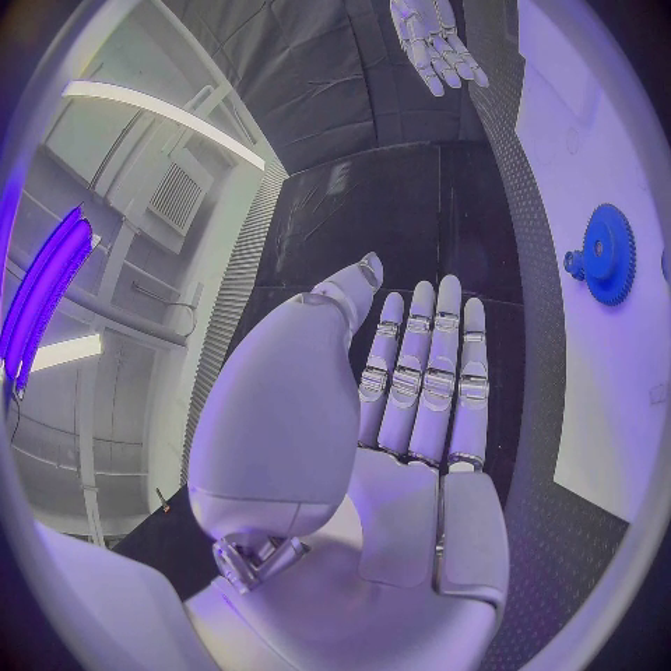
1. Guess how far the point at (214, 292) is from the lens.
51.2 in
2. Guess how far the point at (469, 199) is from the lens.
24.3 in
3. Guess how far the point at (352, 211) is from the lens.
32.7 in
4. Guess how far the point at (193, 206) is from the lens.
52.8 in
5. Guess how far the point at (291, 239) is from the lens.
37.4 in
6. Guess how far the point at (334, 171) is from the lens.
37.1 in
